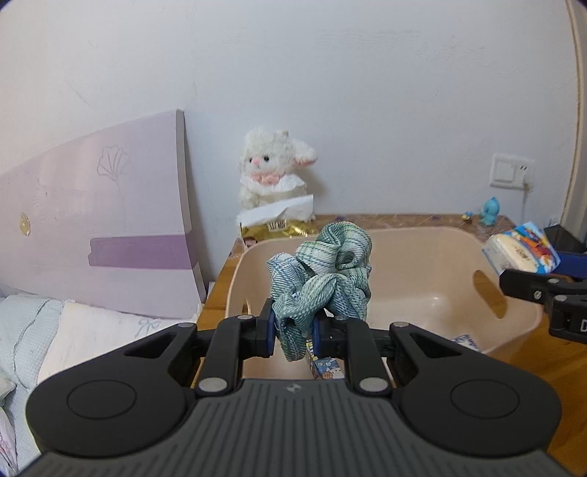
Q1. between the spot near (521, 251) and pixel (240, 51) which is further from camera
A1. Pixel (240, 51) is the farther one.

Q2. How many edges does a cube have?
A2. Twelve edges

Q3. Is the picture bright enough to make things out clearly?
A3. Yes, the scene is evenly lit and most things are easy to make out.

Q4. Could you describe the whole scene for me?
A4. A black gripper is holding a crumpled checked piece of fabric over a pale, open bin on a wooden surface. A white plush toy sits behind the bin against a plain wall, with a light-coloured headboard and some bedding to the left. A few small packets lie in and around the bin.

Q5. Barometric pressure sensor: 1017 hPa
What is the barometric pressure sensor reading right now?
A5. The barometric pressure sensor reads 1017 hPa.

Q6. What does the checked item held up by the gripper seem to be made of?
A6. It seems to be made of soft, crumpled fabric.

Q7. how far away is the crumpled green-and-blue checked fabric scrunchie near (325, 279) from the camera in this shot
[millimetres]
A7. The camera is 129 mm from the crumpled green-and-blue checked fabric scrunchie near (325, 279).

